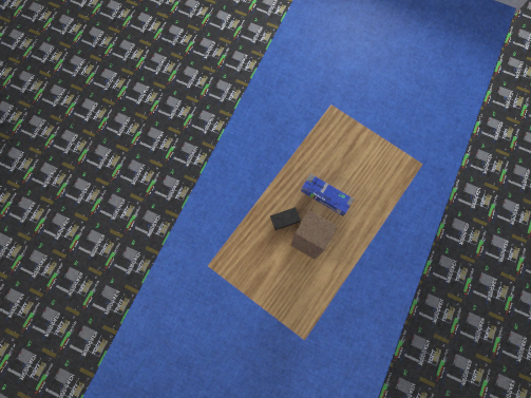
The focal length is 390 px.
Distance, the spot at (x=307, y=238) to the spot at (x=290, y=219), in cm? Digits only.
19
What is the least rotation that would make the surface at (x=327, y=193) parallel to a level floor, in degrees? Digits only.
1
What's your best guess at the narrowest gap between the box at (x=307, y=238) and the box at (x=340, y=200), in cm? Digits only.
8
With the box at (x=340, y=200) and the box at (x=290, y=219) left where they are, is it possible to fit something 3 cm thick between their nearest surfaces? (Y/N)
Y.
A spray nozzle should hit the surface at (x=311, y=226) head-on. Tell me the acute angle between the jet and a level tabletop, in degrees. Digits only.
90
